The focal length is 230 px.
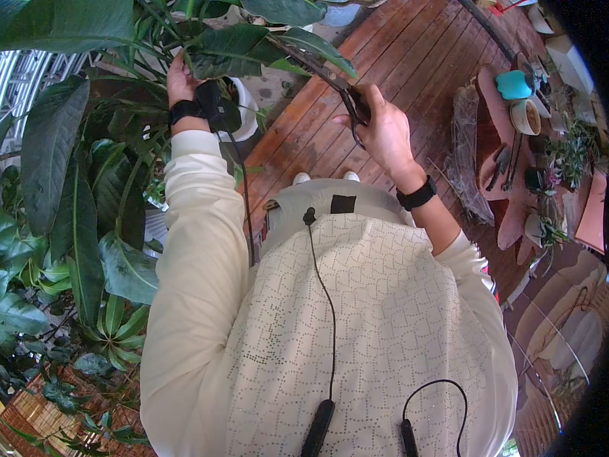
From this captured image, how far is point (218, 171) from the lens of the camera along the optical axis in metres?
0.292

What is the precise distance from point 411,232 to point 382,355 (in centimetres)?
17.0

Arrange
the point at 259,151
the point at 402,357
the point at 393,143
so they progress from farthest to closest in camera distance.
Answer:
the point at 259,151, the point at 393,143, the point at 402,357

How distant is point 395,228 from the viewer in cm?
28.5

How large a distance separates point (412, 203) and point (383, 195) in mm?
74

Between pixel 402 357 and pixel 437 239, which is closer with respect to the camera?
pixel 402 357

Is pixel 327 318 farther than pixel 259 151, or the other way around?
pixel 259 151

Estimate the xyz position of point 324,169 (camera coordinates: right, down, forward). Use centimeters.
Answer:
(11.4, -32.5, 127.7)

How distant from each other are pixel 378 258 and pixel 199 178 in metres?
0.244

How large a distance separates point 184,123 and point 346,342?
355 mm

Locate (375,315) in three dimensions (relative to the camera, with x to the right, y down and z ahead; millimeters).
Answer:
(75, 87, 220)

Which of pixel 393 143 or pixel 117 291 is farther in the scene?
pixel 117 291

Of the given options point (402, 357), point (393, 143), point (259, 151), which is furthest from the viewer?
point (259, 151)

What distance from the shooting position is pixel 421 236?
29.6 cm

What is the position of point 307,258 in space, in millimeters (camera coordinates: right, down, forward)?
(4, 34, 262)

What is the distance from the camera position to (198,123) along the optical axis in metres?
0.304

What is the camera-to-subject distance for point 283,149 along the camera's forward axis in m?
1.253

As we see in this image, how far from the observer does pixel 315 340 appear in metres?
0.185

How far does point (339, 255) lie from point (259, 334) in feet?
0.398

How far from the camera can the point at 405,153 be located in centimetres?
28.7

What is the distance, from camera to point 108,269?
27.8 cm

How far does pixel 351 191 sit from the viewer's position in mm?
373

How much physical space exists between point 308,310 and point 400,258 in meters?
0.151
